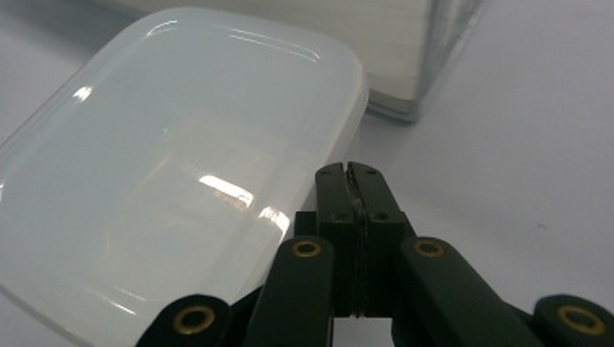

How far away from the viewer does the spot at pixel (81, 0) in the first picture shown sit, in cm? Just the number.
29.4

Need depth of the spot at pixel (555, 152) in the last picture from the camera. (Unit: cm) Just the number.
16.7

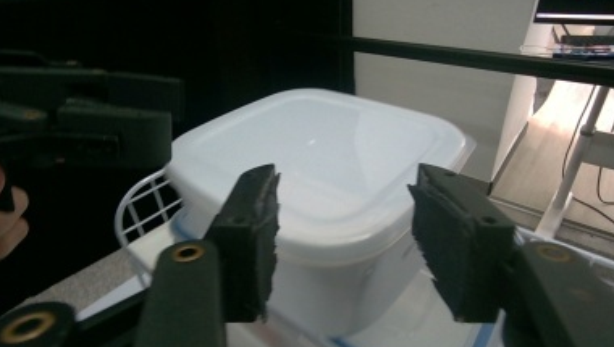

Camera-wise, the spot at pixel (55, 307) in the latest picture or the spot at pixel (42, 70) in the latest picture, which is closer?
spot at pixel (55, 307) in the latest picture

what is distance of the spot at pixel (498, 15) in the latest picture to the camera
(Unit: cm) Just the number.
124.6

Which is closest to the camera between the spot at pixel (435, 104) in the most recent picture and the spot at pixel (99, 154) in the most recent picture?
spot at pixel (99, 154) in the most recent picture

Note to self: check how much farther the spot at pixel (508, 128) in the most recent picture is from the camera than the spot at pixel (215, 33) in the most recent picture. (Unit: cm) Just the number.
22.7

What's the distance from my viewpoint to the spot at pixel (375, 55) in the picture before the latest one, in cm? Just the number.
19.3

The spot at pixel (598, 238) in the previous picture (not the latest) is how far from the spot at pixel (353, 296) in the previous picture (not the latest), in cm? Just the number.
13.2

